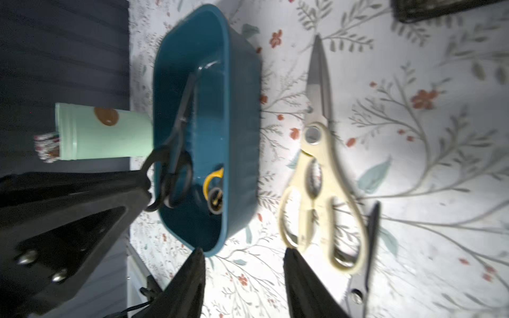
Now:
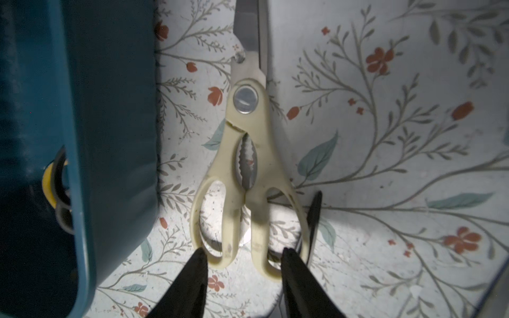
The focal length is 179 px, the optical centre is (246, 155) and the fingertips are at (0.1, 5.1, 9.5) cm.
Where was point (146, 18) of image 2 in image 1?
[256, 95]
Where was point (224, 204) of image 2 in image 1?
[299, 207]
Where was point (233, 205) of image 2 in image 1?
[305, 208]
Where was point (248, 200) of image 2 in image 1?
[316, 205]
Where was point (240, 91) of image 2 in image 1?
[309, 130]
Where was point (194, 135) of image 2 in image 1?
[281, 159]
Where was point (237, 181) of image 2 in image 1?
[308, 191]
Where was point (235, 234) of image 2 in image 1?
[307, 231]
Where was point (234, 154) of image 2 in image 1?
[306, 172]
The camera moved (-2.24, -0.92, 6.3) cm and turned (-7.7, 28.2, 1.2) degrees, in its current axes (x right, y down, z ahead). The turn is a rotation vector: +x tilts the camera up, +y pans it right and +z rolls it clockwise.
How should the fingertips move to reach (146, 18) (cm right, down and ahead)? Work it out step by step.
Match in image 1: (256, 95)
Lens distortion: small
Without the rotation = (256, 95) rotated by (7.7, -28.2, -1.2) degrees = (158, 59)
Disparity in y = 59 - 18 = 41 px
Pixels from centre = 59 - 155 = -96 px
Depth = (focal length · move down - pixels from centre · move ahead) / disparity = (179 · (-0.92) - (-96) · 6.3) / 41 = (-164.68 - (-604.8)) / 41 = 440.12 / 41 = 10.7 cm
Right of the camera ≈ -6.0 cm
Down from the camera ≈ -7.7 cm
From the fingertips = (right, down, depth) - fingertips = (-6.0, -7.7, 10.7) - (0.1, 5.1, 9.5) = (-6.1, -12.8, 1.2) cm
Between the fingers? no
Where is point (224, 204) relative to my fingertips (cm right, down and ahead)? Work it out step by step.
Match in image 1: (299, 207)
Lens distortion: small, but non-square pixels can throw off triangulation
Estimated depth ≈ 12.4 cm
Right of the camera ≈ -1.6 cm
Down from the camera ≈ 3.2 cm
From the fingertips = (right, down, depth) - fingertips = (-1.6, 3.2, 12.4) - (0.1, 5.1, 9.5) = (-1.7, -1.9, 2.9) cm
Between the fingers? no
